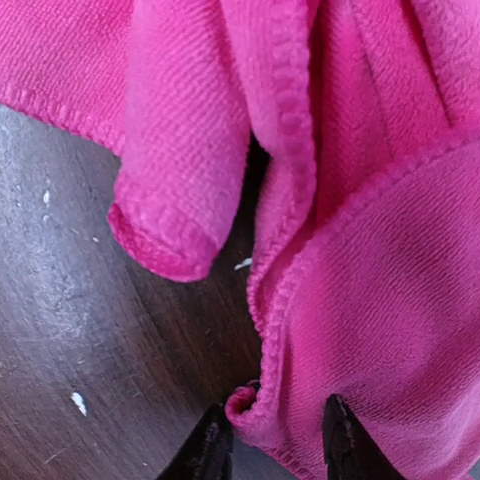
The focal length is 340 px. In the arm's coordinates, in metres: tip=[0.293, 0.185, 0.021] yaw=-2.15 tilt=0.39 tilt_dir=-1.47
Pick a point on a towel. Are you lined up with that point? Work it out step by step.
Towel: at (414, 122)
Spot straight below the gripper: (279, 419)
Error right in the picture ≈ 0.026 m
Error up in the picture ≈ 0.083 m
Picture right, in the arm's axes = (cos(yaw), sin(yaw)) = (cos(-2.15), sin(-2.15)) = (-0.547, -0.837)
Picture up, in the arm's axes = (-sin(yaw), cos(yaw)) = (0.837, -0.547)
Move = error right × picture right + error up × picture up = 0.026 × (-0.547, -0.837) + 0.083 × (0.837, -0.547) = (0.055, -0.067) m
Goal = tip + move = (0.293, 0.185) + (0.055, -0.067) = (0.348, 0.118) m
Distance to move = √(0.055² + (-0.067)²) = 0.087 m
Lined up (within 0.02 m)? 0.087 ≥ 0.02, so no
